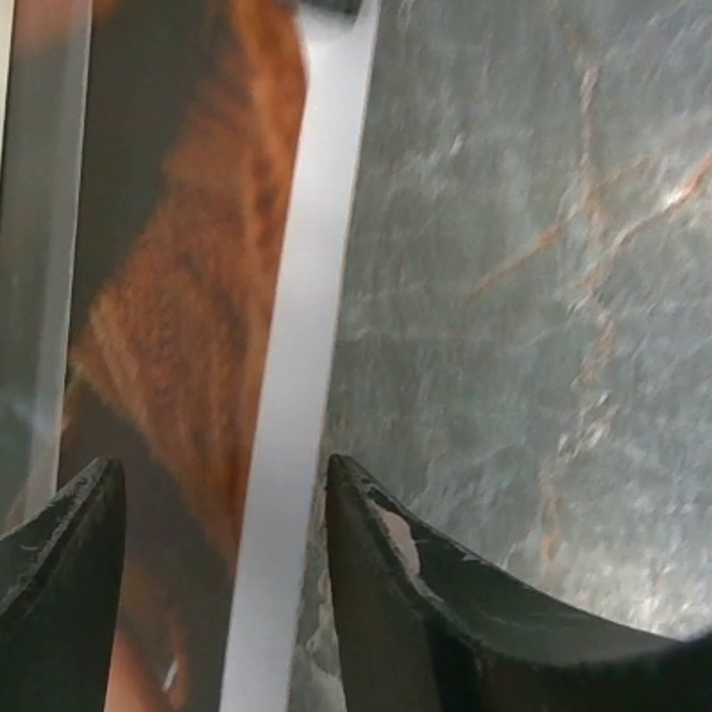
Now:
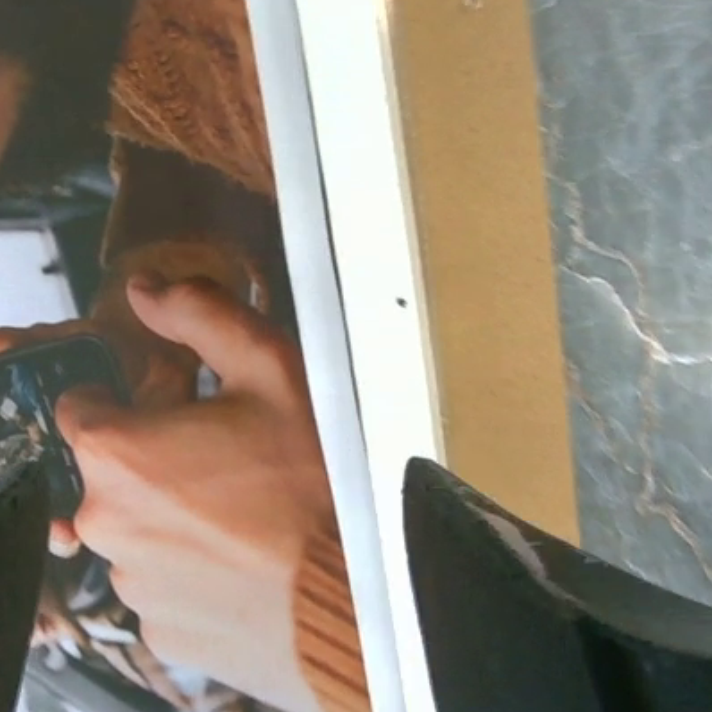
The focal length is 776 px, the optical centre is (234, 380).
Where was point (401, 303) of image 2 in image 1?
hidden
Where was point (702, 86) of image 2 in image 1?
[504, 498]
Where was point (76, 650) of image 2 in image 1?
out of view
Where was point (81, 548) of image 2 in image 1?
out of view
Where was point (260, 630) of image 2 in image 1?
out of view
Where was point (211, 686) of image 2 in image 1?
out of view
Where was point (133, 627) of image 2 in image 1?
out of view
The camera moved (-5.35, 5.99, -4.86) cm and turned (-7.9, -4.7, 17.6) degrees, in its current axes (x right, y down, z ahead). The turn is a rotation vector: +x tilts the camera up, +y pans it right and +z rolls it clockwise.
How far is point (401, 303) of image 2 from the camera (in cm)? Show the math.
Same point in image 1: hidden, so can't triangulate
Depth ≈ 22.0 cm
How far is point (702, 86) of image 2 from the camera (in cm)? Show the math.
Same point in image 1: (504, 498)
Lens distortion: small
With the camera's turn undone = (504, 498) rotated by (7.9, 4.7, -17.6) degrees = (583, 295)
Parallax in y = 295 − 86 = 209 px
Pixels from centre = 295 − 380 = -85 px
Depth = (focal length × move down − pixels from centre × move ahead) ÷ parallax = (776 × 5.99 − (-85) × (-4.86)) ÷ 209 = (4648.24 − 413.1) ÷ 209 = 4235.14 ÷ 209 = 20.3 cm
